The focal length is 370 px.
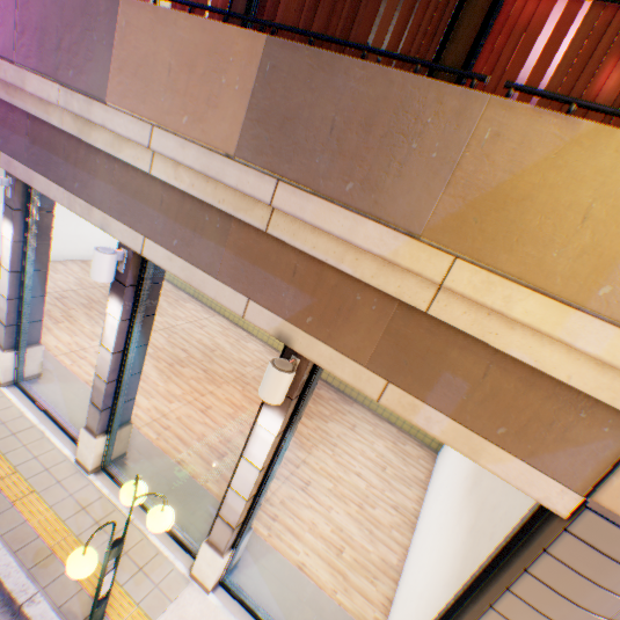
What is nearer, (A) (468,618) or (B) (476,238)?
(B) (476,238)

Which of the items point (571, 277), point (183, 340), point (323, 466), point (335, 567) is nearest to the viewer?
point (571, 277)

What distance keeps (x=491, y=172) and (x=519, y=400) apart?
72.0 inches

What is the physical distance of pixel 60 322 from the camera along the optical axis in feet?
32.2

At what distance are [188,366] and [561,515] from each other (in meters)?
9.02

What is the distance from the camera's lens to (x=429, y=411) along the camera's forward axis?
347 centimetres

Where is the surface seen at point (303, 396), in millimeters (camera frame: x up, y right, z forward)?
(-1030, -91, 4309)

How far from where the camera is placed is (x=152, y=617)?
4788 millimetres

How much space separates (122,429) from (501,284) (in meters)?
6.46

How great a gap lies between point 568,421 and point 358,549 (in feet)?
18.5

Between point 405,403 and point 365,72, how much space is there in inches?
113

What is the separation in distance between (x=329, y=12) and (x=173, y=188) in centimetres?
297

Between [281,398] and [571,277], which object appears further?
[281,398]

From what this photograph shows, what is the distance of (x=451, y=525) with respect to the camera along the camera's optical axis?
5612 mm

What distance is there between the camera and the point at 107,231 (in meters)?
5.04

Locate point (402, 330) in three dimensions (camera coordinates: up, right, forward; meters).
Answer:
(-0.20, 0.85, 3.47)

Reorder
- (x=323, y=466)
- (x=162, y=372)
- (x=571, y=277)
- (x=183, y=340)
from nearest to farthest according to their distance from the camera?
1. (x=571, y=277)
2. (x=323, y=466)
3. (x=162, y=372)
4. (x=183, y=340)

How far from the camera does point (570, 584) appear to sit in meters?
3.12

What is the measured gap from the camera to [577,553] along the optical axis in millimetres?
3059

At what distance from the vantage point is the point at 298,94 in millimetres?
3350

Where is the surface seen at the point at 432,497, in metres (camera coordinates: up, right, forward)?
(-4.06, 2.62, 7.95)

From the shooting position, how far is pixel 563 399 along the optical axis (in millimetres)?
3000

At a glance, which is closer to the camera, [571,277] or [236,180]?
[571,277]
